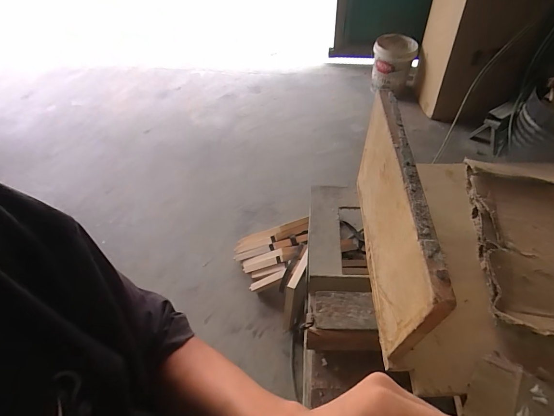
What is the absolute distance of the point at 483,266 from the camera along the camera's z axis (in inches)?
18.22

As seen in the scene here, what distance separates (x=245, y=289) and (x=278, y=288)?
0.650 ft

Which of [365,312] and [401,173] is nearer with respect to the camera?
[401,173]

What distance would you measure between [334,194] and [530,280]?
1.665 ft

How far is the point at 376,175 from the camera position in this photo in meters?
0.470

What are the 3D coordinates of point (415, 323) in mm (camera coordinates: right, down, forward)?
(138, 115, 307)

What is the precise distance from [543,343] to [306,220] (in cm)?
119.8

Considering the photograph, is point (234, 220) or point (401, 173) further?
point (234, 220)

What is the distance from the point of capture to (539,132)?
2.022 metres

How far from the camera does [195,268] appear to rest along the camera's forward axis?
174.5cm

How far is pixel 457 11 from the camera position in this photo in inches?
85.53

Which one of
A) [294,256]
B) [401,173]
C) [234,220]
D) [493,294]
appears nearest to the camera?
[401,173]

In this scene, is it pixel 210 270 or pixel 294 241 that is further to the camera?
pixel 210 270

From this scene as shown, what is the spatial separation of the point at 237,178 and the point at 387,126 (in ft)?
5.620

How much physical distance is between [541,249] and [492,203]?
0.106m

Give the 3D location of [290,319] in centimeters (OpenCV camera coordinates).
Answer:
(6.3, 48.4, 139.5)

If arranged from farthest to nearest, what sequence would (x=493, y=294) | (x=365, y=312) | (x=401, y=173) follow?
(x=365, y=312) > (x=493, y=294) > (x=401, y=173)

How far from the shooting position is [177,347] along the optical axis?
0.329 m

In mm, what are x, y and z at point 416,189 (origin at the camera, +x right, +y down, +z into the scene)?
(151, -19, 332)

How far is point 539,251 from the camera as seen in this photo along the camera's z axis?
467 millimetres

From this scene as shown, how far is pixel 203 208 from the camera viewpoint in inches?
79.86

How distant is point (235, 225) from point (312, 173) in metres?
0.650

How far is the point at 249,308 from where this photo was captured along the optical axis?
1.502 metres
